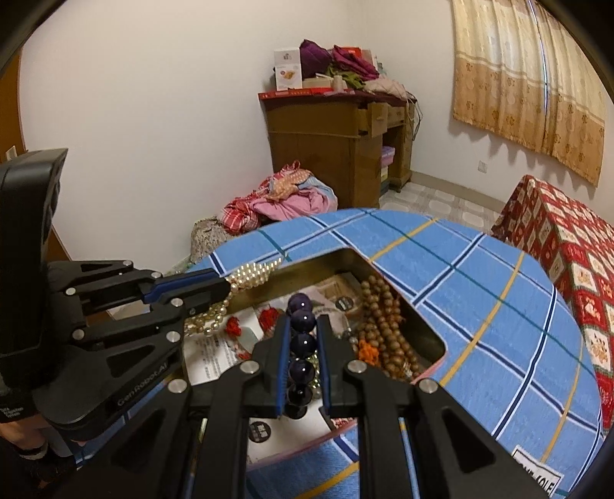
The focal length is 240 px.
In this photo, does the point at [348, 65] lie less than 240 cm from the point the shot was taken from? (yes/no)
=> Yes.
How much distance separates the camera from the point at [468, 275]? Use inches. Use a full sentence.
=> Relative to the camera, the point at [468, 275] sits at a depth of 9 in.
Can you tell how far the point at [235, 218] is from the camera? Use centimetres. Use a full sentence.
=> The estimated depth of the point at [235, 218] from the camera is 111 cm.
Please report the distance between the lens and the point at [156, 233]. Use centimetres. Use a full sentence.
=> In this image, the depth of the point at [156, 233] is roughly 97 cm.
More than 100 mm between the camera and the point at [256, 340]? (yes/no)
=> Yes.
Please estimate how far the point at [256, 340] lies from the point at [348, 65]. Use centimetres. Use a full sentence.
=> Between the point at [256, 340] and the point at [348, 65], the distance is 152 cm.
